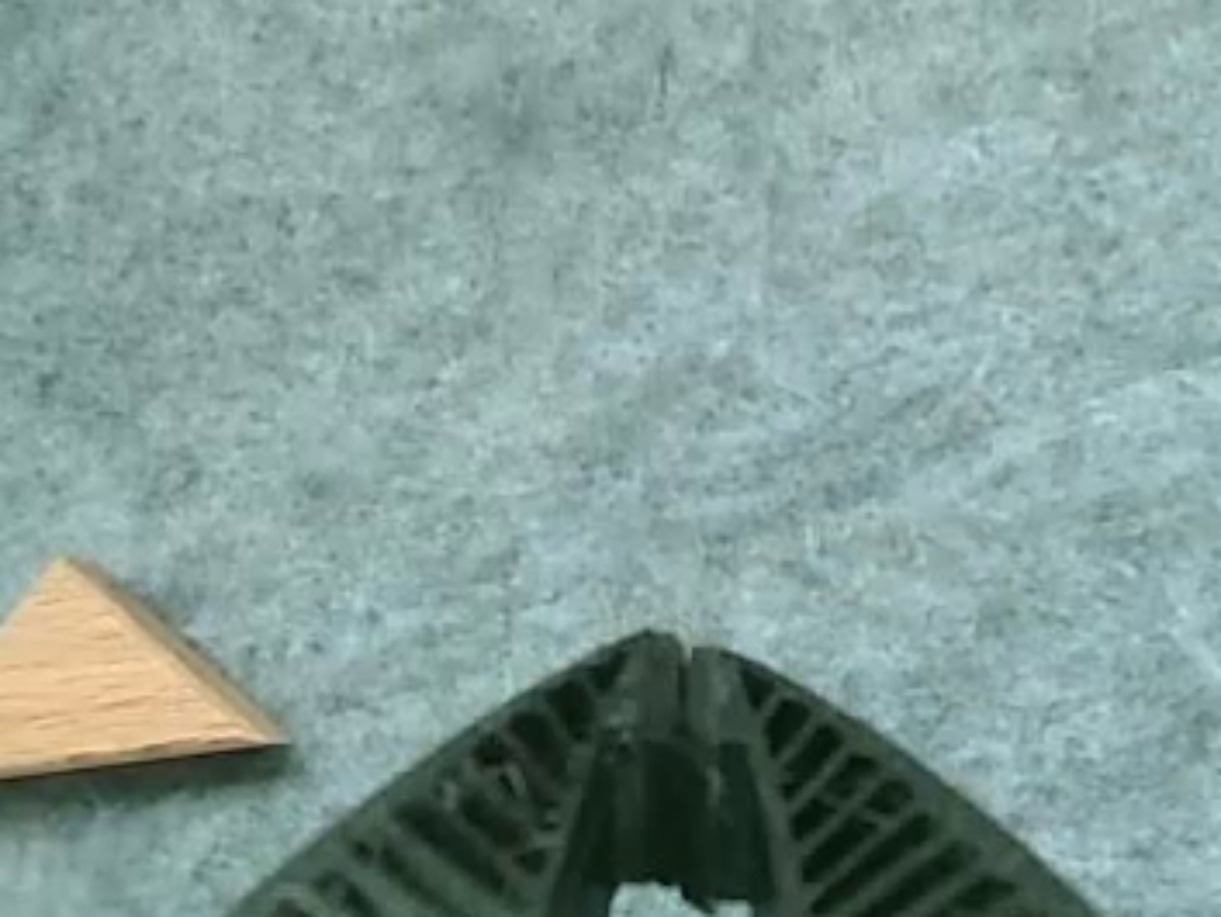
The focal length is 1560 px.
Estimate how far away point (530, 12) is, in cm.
20.3
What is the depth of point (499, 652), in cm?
18.4
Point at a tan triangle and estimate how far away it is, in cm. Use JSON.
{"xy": [81, 679], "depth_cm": 17.9}
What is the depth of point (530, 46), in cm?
20.2
